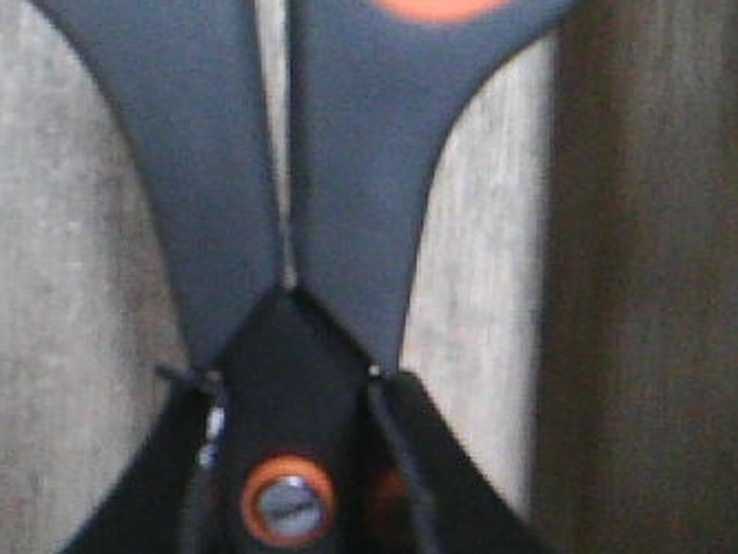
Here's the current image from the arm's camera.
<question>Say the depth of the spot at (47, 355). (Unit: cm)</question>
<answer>~15.7 centimeters</answer>
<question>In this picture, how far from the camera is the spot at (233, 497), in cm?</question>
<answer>~10.6 centimeters</answer>
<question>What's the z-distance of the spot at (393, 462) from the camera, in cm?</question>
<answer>~9.5 centimeters</answer>
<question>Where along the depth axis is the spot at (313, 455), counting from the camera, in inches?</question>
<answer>~4.2 inches</answer>
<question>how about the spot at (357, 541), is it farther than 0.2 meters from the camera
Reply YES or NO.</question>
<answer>NO</answer>
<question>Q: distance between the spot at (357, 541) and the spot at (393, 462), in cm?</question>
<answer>~0.7 centimeters</answer>
